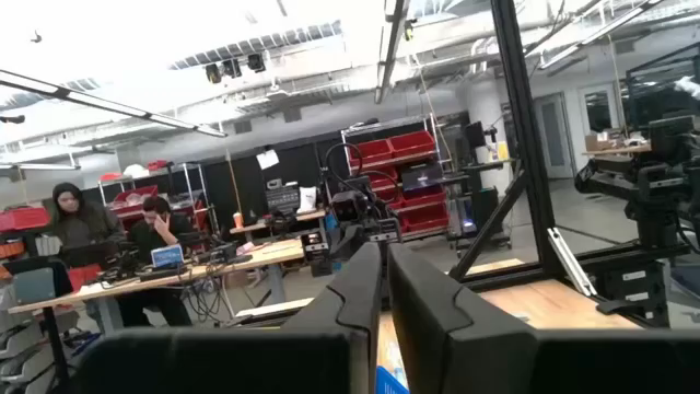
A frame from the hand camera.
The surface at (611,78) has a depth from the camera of 420 cm.
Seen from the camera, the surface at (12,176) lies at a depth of 401 cm.
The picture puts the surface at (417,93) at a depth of 444 cm.
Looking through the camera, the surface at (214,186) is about 441 cm away.
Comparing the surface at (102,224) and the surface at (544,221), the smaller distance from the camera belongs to the surface at (544,221).
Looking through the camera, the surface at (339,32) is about 343 cm away.
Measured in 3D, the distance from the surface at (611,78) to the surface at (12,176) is 710 cm.
